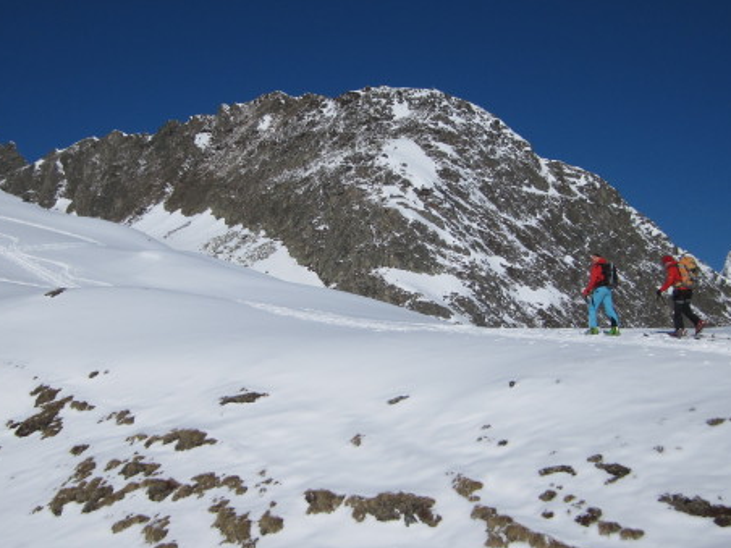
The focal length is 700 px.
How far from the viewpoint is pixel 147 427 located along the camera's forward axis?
13.7 m

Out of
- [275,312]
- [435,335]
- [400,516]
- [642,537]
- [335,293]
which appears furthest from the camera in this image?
[335,293]

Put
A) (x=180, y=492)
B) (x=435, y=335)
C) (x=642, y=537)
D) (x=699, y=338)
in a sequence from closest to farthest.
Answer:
1. (x=642, y=537)
2. (x=180, y=492)
3. (x=699, y=338)
4. (x=435, y=335)

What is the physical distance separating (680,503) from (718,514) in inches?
16.8

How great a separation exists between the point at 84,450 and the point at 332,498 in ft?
20.6

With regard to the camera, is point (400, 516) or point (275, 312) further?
point (275, 312)

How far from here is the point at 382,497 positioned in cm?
940

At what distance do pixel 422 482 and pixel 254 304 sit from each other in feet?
57.5

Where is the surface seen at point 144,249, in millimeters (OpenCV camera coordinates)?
(-13519, -1477, 42483)

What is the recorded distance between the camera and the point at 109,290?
80.4ft

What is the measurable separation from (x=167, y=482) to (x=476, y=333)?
9411mm

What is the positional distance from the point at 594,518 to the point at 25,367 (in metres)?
15.1

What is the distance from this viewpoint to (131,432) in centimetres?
1372

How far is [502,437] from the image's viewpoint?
10.4 metres

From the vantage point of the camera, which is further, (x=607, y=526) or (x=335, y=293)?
(x=335, y=293)

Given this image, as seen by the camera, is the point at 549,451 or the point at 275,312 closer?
the point at 549,451

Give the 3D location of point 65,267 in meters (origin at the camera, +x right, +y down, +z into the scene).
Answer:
(-15.77, -0.33, 36.34)

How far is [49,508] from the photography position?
11677 millimetres

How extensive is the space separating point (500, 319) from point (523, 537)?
73771 mm

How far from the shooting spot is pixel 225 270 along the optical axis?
3737 cm

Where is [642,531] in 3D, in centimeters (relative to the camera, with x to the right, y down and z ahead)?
(299, 278, 773)

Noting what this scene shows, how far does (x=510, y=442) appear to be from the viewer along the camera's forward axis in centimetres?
1022

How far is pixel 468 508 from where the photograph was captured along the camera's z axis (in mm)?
8835
